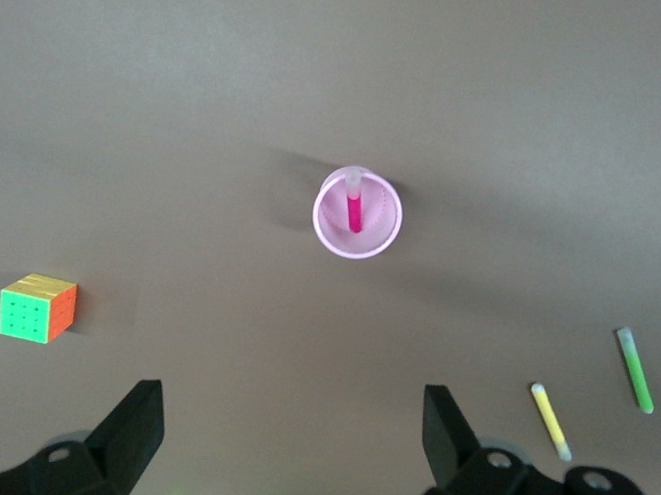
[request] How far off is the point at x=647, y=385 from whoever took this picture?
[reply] The point at x=647, y=385 sits about 0.617 m away.
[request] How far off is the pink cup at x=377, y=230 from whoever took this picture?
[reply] The pink cup at x=377, y=230 sits about 0.511 m away.
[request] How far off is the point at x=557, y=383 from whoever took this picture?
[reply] The point at x=557, y=383 sits about 0.615 m away.
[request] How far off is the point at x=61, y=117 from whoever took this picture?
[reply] The point at x=61, y=117 sits about 0.512 m away.
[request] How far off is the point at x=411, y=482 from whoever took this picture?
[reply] The point at x=411, y=482 sits about 0.662 m away.
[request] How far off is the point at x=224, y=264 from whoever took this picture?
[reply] The point at x=224, y=264 sits about 0.565 m away.
